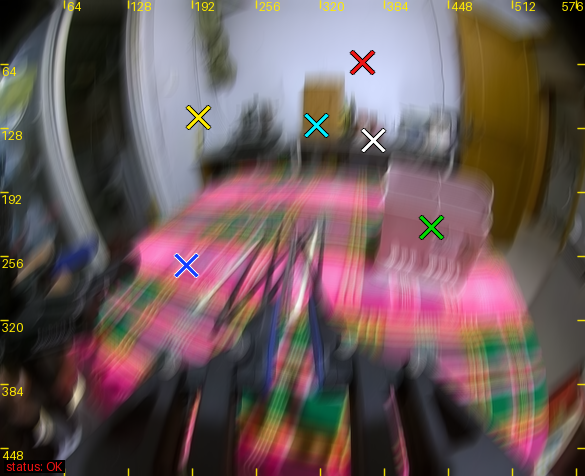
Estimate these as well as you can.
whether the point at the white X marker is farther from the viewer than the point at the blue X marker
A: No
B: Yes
B
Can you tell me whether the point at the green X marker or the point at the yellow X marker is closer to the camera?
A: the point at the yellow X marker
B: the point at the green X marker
B
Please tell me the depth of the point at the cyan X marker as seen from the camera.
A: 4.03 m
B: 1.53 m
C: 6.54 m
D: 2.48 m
B
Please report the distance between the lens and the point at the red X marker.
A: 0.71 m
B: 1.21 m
B
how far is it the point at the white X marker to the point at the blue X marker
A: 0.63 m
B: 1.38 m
B
